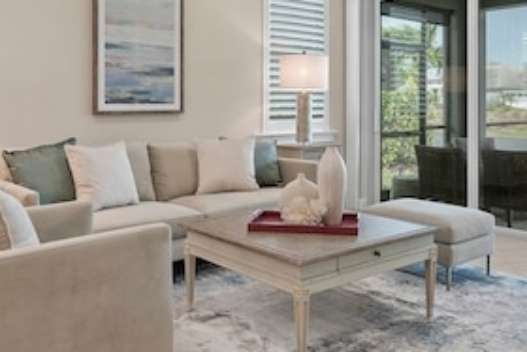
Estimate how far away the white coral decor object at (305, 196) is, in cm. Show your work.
Endpoints: (303, 173), (303, 225)
Actual size ≈ 26.9 cm
Size in pixels = 225 - 173 = 52 px
Focal length ≈ 590 px
Distance from the camera = focal length · actual size / size in pixels = 590 · 26.9 / 52 = 305.2 cm
